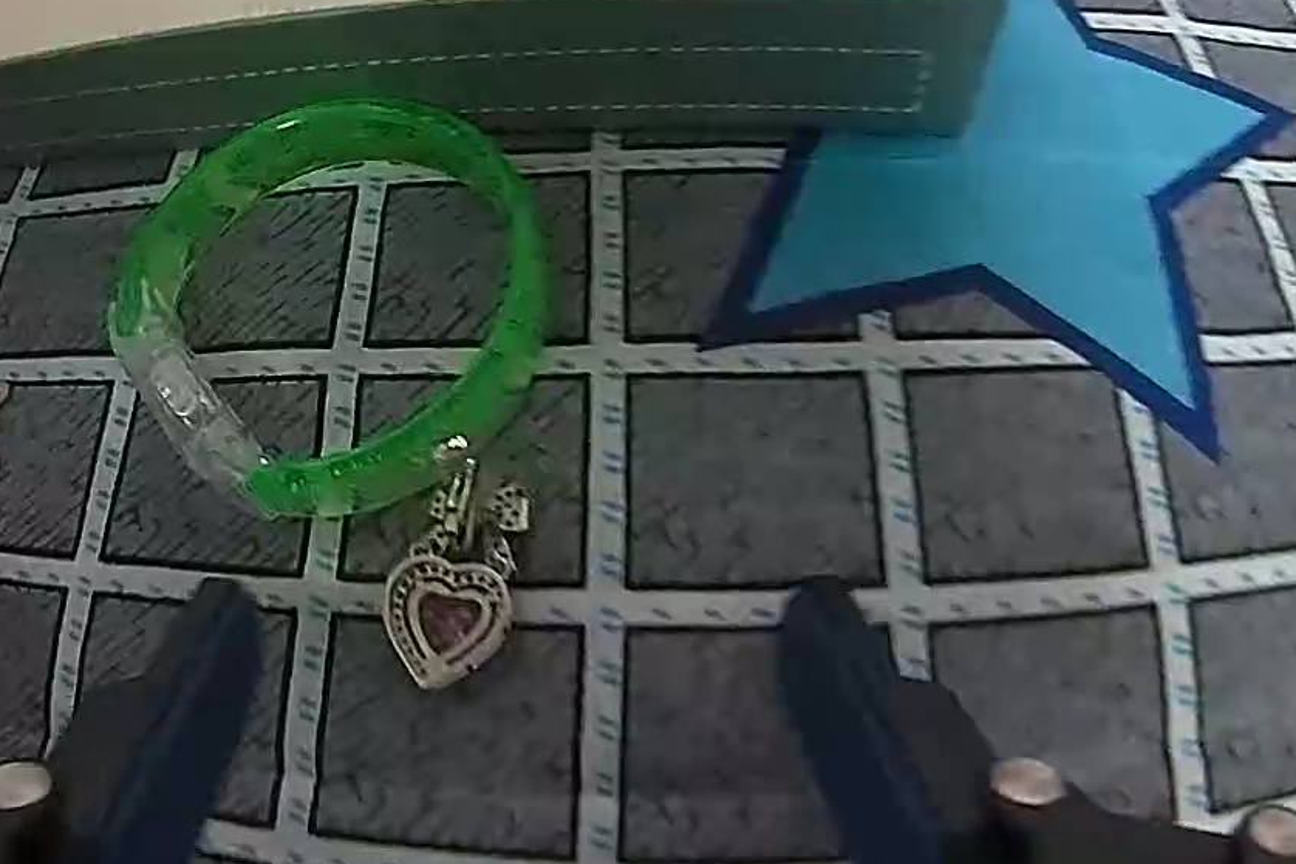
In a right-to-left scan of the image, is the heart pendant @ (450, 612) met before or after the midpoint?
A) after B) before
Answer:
A)
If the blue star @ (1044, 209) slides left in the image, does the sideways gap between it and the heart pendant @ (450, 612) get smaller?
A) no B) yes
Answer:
B)
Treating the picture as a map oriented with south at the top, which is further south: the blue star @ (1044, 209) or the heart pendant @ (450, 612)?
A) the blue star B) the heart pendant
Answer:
A)
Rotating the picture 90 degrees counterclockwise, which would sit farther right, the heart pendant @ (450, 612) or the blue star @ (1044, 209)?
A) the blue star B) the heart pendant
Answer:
B)
